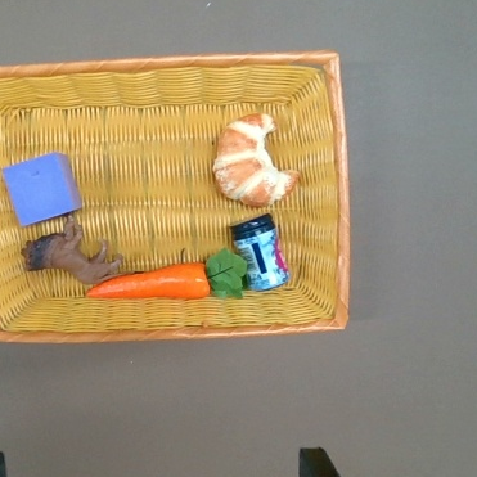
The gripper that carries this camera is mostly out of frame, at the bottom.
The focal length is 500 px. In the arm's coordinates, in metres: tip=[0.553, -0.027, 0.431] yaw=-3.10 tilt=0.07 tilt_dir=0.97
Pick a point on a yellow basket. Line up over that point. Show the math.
Yellow basket: pixel (147, 194)
Spot straight below the gripper: (189, 269)
Gap right in the picture ~ -0.048 m
Gap up in the picture ~ 0.082 m
Picture right, in the arm's axes = (cos(yaw), sin(yaw)) = (cos(-3.10), sin(-3.10)) = (-0.999, -0.042)
Picture up, in the arm's axes = (-sin(yaw), cos(yaw)) = (0.042, -0.999)
Move = gap right * picture right + gap up * picture up = -0.048 * (-0.999, -0.042) + 0.082 * (0.042, -0.999) = (0.051, -0.080) m
Target = tip + move = (0.553, -0.027) + (0.051, -0.080) = (0.604, -0.107) m
Distance to move = sqrt(0.051**2 + (-0.080)**2) = 0.095 m
Lined up to begin with (within 0.02 m)? 0.095 >= 0.02, so no
